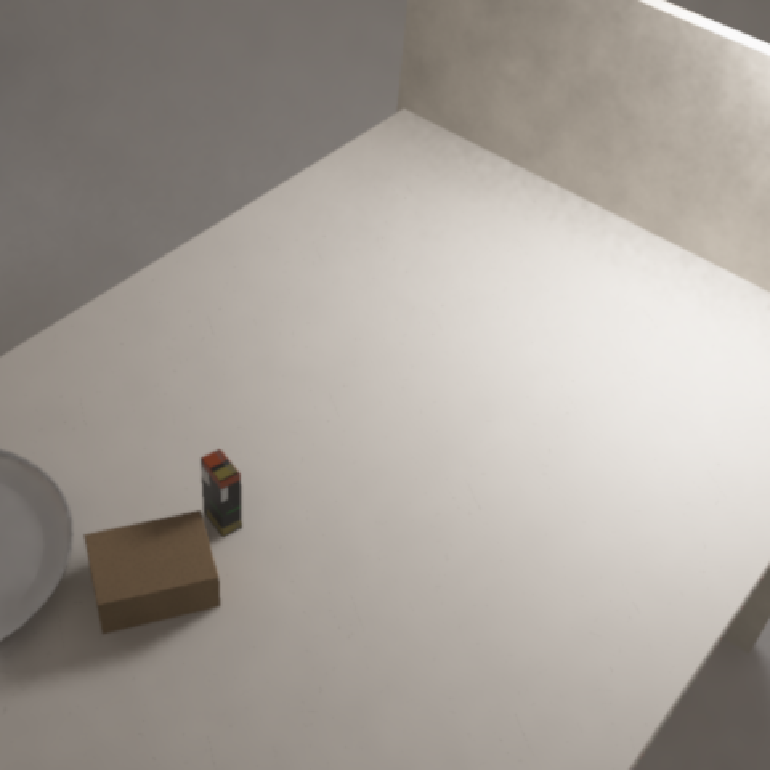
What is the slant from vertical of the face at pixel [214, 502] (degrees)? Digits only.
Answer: 0
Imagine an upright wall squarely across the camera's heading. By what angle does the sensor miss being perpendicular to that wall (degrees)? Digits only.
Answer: 45
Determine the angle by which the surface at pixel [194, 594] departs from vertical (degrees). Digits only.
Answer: 0
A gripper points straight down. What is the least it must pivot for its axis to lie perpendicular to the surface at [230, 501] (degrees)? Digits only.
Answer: 90
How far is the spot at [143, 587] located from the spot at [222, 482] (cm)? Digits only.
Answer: 11.2
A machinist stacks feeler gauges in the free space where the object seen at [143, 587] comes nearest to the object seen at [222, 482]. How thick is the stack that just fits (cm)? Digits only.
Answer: 1.6
